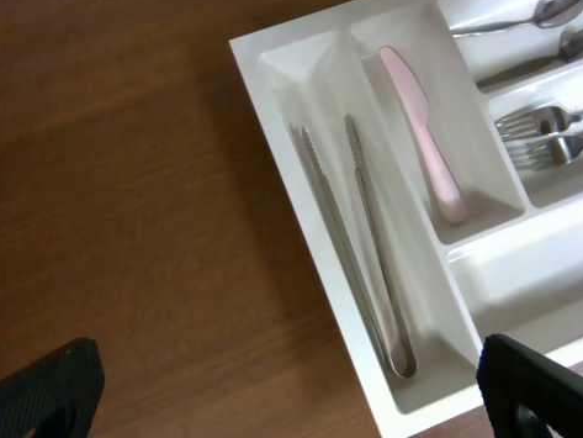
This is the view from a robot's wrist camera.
(1) Would a 10 cm advance of the TCP along its approach vector fall short of the thin metal utensil seen at column 386, row 332?
1) No
2) Yes
Solution: 2
(2) Along the gripper's forward direction, how far do the fingertips have left to the fork seen at column 545, row 121?
1) 29.5 cm
2) 16.6 cm
Solution: 1
(3) How far should I advance the hand so its fingertips are level with the spoon seen at column 545, row 16?
1) 36.3 cm
2) 21.4 cm
Solution: 1
(4) alignment move for the spoon seen at column 545, row 16?
1) left by 24.6 cm, down by 7.7 cm
2) right by 24.6 cm, down by 7.7 cm
3) right by 24.6 cm, up by 7.7 cm
4) left by 24.6 cm, up by 7.7 cm
Solution: 3
(5) Which way must you shift to be aligned with the pink knife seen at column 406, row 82: left or right?
1) left
2) right
Solution: 2
(6) Figure out whether the thin metal utensil seen at column 386, row 332 lies left or right of the hand.
1) left
2) right
Solution: 2
